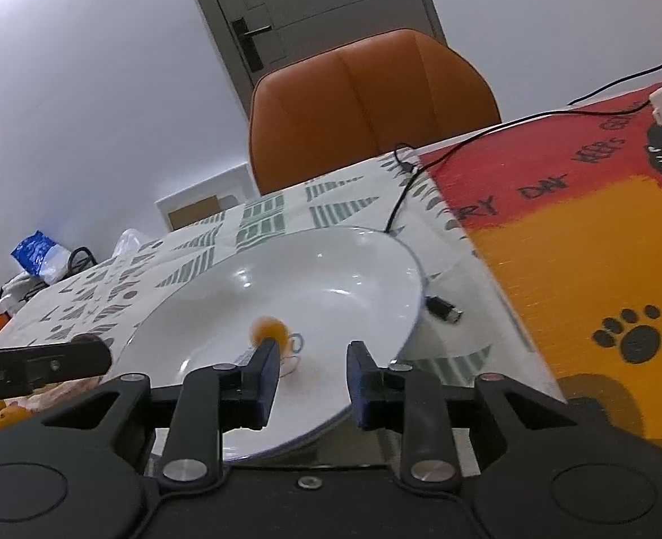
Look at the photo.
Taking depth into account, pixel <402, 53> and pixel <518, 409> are 80 centimetres apart.
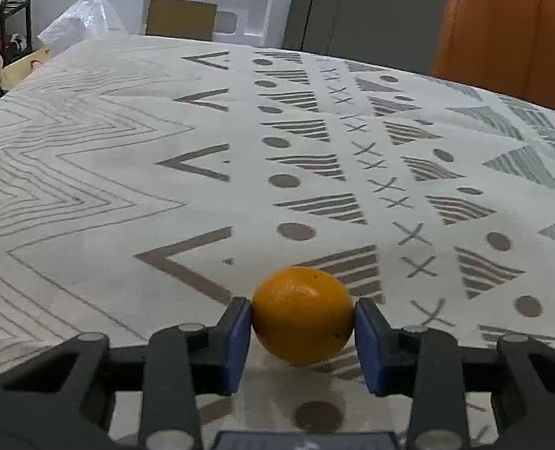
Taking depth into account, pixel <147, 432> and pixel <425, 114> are 36 centimetres apart.
